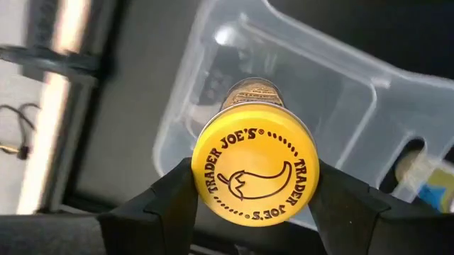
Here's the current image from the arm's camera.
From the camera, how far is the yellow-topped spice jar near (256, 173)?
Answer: about 8.4 cm
